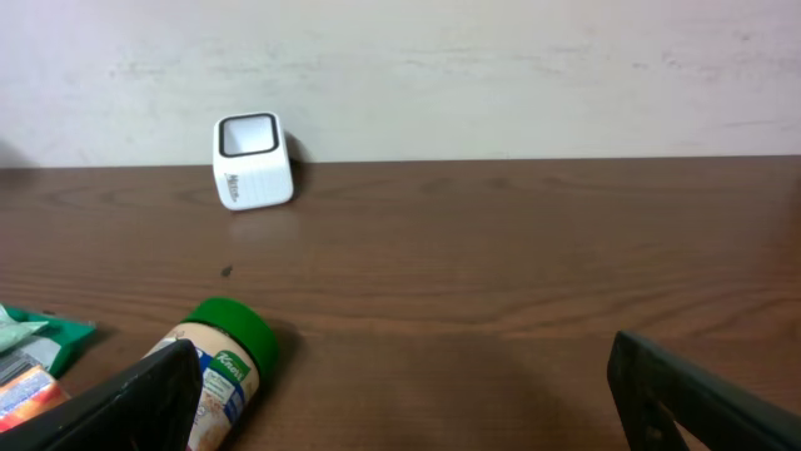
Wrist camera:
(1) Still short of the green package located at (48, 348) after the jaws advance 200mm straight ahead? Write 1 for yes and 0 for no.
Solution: 0
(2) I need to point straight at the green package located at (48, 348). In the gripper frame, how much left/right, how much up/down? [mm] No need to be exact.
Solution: 260mm left, then 137mm down
